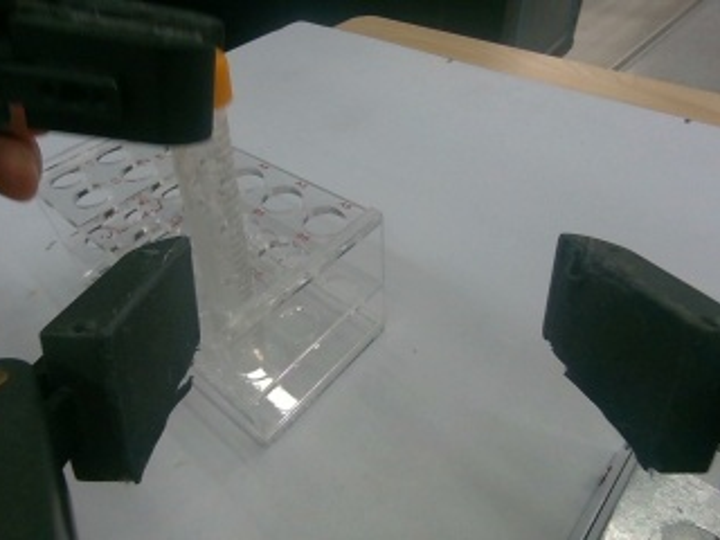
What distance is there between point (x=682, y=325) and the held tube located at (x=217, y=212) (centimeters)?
They're about 11.4 centimeters apart.
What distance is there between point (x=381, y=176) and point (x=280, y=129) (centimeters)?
They're about 10.5 centimeters apart.
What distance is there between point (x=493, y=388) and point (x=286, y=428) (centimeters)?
They're about 9.0 centimeters apart.
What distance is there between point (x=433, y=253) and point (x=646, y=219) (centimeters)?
They're about 12.6 centimeters apart.
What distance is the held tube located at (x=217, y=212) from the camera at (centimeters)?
That's 14.0 centimeters.
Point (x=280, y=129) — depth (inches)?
15.0 inches.
